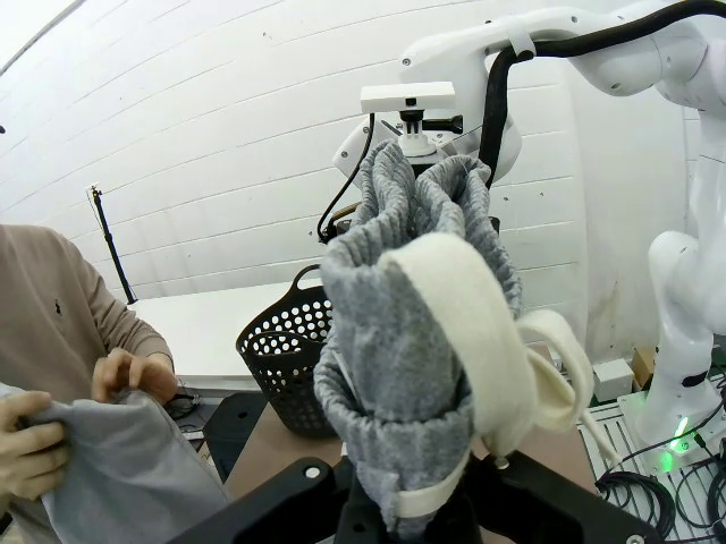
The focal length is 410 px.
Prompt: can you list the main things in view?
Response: grey fabric with a white drawstring, black basket, white robot arms, a person holding grey cloth, cables, white wall

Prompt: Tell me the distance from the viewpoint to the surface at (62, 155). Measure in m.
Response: 1.844 m

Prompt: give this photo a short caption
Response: robot gripper holding up bunched grey fabric

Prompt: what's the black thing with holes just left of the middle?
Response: a plastic basket

